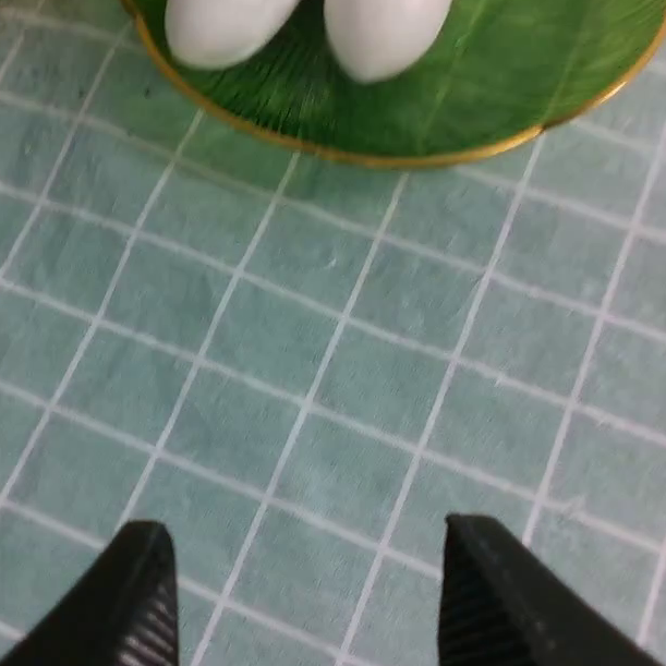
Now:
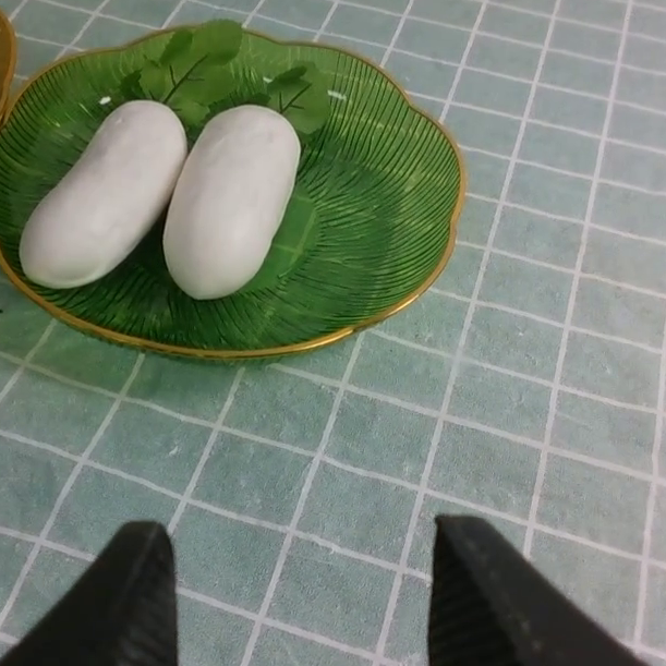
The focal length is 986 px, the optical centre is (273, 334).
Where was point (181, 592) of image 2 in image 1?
[337, 421]
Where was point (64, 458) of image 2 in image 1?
[220, 270]
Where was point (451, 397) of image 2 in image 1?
[647, 203]
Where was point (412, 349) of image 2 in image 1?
[606, 141]
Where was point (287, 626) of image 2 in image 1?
[447, 460]
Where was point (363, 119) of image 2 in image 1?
out of view
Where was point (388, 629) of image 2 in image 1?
[553, 470]
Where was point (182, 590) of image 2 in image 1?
[339, 418]
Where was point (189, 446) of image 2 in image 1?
[348, 258]
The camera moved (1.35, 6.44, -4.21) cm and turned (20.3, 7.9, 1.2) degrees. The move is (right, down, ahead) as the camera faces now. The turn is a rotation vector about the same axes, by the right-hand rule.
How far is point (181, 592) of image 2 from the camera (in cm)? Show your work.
Match in image 1: (337, 421)
Lens distortion: small
Corrected for the turn = (337, 421) rotated by (-20.3, -7.9, -1.2) degrees = (205, 802)
Parallax in y = 802 − 592 = 210 px
Pixels from centre = 802 − 334 = 468 px
Depth = (focal length × move down − pixels from centre × move ahead) / parallax = (986 × 6.44 − 468 × (-4.21)) / 210 = (6349.84 − (-1970.28)) / 210 = 8320.12 / 210 = 39.6 cm
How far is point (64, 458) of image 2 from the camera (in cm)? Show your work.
Match in image 1: (220, 270)
Lens distortion: small
Corrected for the turn = (220, 270) rotated by (-20.3, -7.9, -1.2) degrees = (78, 633)
Parallax in y = 633 − 458 = 175 px
Pixels from centre = 633 − 334 = 299 px
Depth = (focal length × move down − pixels from centre × move ahead) / parallax = (986 × 6.44 − 299 × (-4.21)) / 175 = (6349.84 − (-1258.79)) / 175 = 7608.63 / 175 = 43.5 cm
